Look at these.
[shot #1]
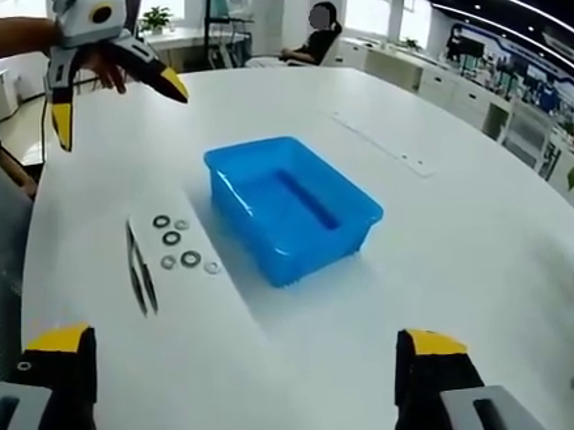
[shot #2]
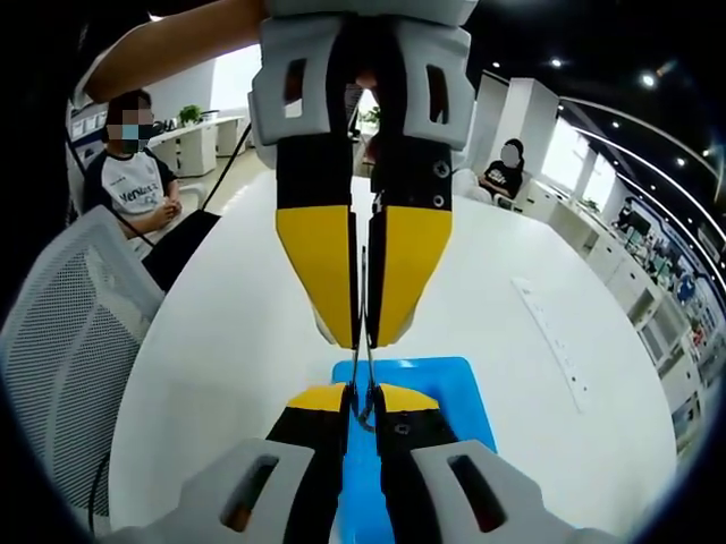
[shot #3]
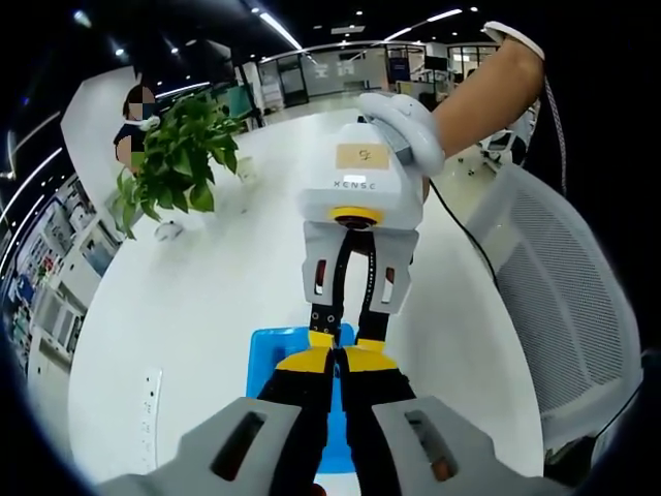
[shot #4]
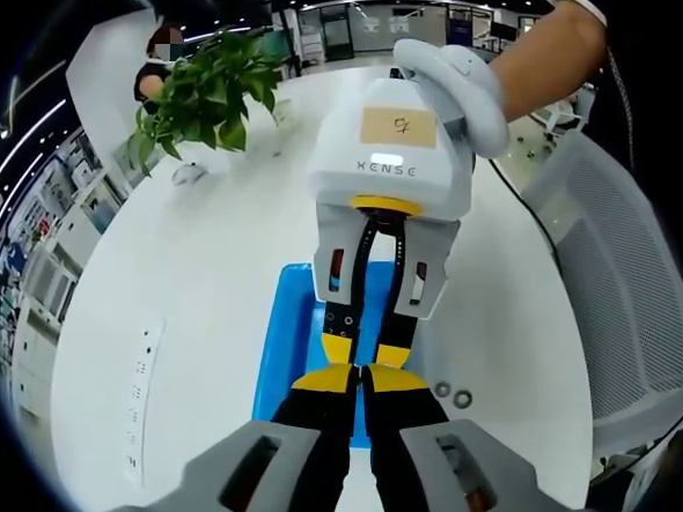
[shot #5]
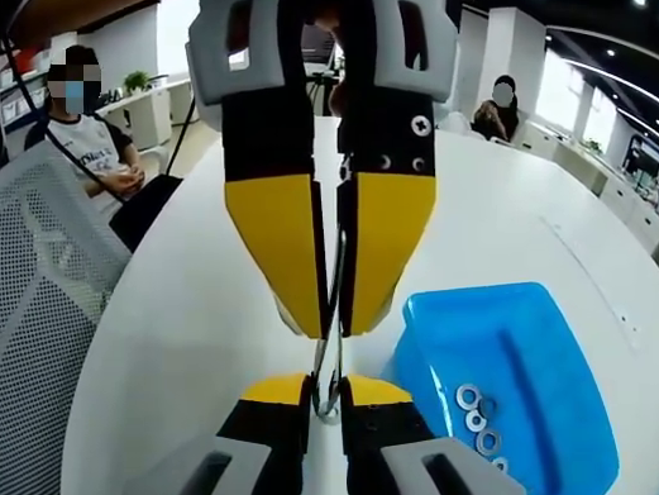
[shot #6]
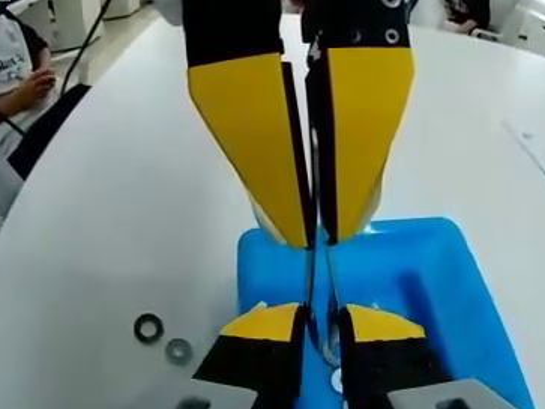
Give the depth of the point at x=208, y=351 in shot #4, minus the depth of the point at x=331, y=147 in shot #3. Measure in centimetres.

15.6 centimeters.

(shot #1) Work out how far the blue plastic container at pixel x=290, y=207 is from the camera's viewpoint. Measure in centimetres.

Around 32.0 centimeters.

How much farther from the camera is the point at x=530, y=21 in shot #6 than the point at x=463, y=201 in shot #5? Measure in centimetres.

168.4 centimeters.

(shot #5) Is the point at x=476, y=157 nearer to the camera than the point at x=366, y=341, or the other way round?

The point at x=366, y=341.

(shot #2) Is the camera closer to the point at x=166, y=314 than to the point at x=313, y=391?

No.

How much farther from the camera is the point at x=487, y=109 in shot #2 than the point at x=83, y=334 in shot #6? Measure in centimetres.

303.8 centimeters.

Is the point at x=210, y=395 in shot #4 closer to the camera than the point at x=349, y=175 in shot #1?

Yes.

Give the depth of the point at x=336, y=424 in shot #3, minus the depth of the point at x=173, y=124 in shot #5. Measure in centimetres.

-314.0 centimeters.

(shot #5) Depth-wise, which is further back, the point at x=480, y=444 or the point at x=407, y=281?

The point at x=407, y=281.

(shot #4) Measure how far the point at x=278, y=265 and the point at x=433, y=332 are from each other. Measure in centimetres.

Around 21.3 centimeters.

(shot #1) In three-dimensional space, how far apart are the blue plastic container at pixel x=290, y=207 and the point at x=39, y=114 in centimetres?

Around 386.7 centimeters.

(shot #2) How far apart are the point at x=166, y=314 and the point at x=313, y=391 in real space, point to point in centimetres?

Around 26.1 centimeters.

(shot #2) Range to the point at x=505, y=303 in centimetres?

Around 35.6 centimeters.

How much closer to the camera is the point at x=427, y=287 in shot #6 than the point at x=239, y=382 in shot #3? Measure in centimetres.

6.1 centimeters.

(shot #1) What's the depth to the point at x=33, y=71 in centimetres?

Around 242.2 centimeters.

